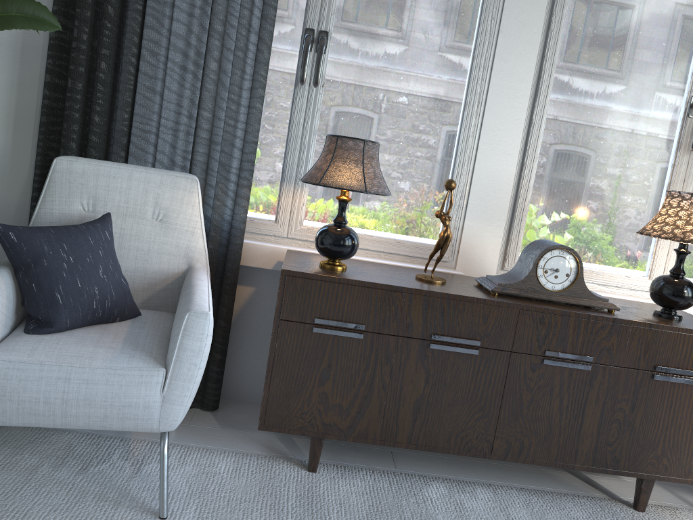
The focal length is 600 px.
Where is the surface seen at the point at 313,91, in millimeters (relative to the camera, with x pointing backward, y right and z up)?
(-2108, -118, 509)

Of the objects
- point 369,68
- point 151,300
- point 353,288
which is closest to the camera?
point 353,288

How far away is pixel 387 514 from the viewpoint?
1.65m

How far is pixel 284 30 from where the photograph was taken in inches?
82.9

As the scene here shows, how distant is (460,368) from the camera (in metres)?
1.75

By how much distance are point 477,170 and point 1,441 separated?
1.74 meters

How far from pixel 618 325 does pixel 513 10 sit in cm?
113

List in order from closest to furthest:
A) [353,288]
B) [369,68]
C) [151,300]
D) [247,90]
[353,288]
[151,300]
[247,90]
[369,68]

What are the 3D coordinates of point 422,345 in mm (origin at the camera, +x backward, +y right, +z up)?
(-1740, 221, -318)

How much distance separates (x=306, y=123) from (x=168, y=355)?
1.00 meters

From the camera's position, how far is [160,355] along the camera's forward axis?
1.50 meters

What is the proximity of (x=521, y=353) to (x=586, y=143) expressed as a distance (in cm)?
90

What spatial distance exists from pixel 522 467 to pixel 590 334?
0.61 meters

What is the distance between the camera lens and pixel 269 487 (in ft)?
5.52

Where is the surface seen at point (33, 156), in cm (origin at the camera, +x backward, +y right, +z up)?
(-209, -109, 28)

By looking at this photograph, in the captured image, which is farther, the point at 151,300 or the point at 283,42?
the point at 283,42

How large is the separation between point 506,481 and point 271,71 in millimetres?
1596

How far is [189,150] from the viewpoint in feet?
6.47

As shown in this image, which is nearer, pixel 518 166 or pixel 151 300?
pixel 151 300

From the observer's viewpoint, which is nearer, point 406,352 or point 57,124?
point 406,352

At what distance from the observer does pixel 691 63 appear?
2.19m

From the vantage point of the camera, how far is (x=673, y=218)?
1824 millimetres

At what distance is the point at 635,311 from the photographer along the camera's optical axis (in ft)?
6.29
